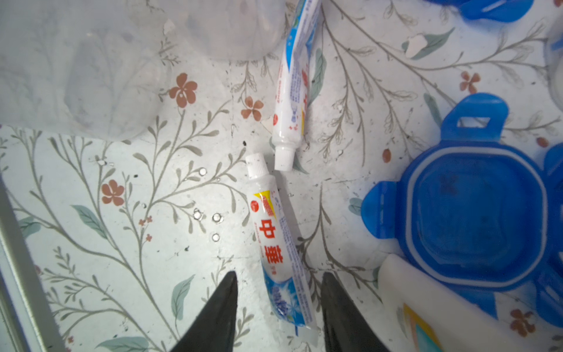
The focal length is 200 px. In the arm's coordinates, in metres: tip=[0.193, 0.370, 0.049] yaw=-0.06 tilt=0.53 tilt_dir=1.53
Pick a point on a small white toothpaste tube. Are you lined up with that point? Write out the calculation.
Small white toothpaste tube: at (274, 238)
Spot straight below the gripper: (280, 270)
Error right in the picture ≈ -0.003 m
Error up in the picture ≈ 0.017 m
Picture right, in the arm's axes = (cos(yaw), sin(yaw)) = (cos(-0.06), sin(-0.06)) = (0.998, -0.060)
Picture up, in the arm's axes = (-sin(yaw), cos(yaw)) = (0.060, 0.998)
Move = error right · picture right + error up · picture up = -0.003 · (0.998, -0.060) + 0.017 · (0.060, 0.998) = (-0.002, 0.017) m
Target = tip + move = (0.193, 0.370) + (-0.002, 0.017) = (0.191, 0.387) m
Distance to move = √((-0.002)² + 0.017²) = 0.017 m
Lined up (within 0.02 m)? 0.017 < 0.02, so yes
